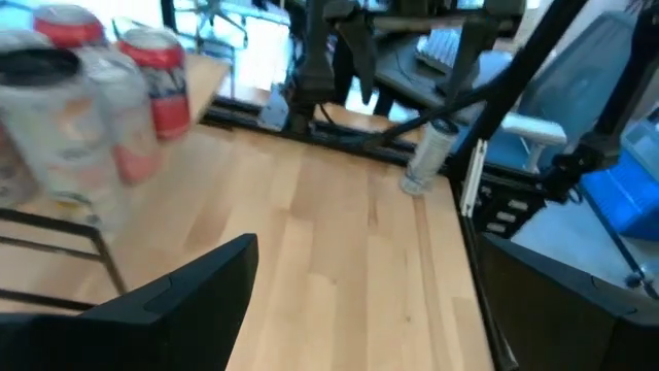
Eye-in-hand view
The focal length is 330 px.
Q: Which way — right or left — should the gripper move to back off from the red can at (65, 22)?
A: Right.
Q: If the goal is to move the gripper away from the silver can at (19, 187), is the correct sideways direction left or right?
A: Right.
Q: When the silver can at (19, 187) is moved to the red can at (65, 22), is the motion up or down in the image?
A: Up.
